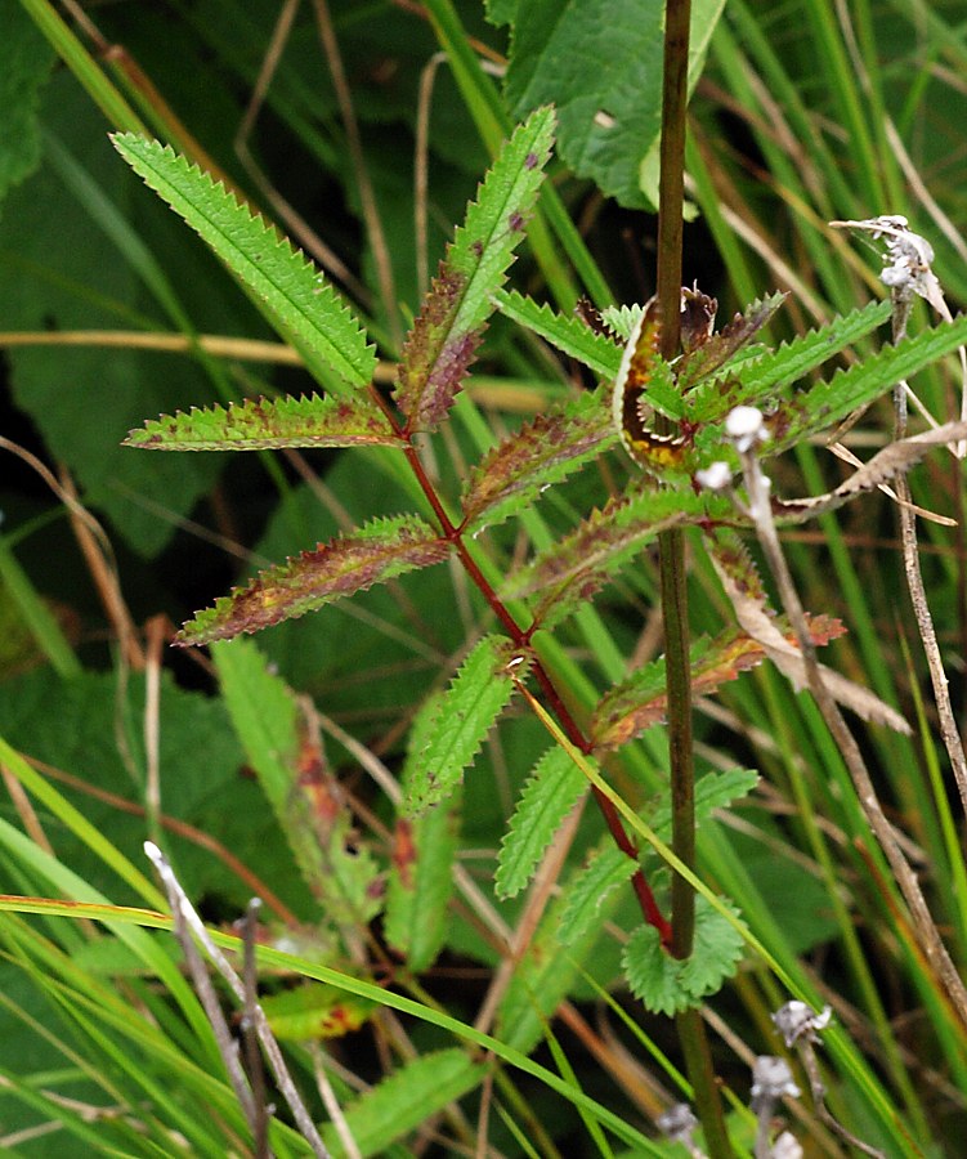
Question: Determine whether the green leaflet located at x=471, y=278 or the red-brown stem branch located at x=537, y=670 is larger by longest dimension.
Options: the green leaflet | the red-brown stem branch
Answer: the red-brown stem branch

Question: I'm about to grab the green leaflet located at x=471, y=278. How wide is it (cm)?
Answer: 0.7 centimeters

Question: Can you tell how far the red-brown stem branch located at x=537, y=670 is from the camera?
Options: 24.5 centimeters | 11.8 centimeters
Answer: 24.5 centimeters

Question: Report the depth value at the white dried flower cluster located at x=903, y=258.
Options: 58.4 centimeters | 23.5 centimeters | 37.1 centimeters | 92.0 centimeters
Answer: 23.5 centimeters

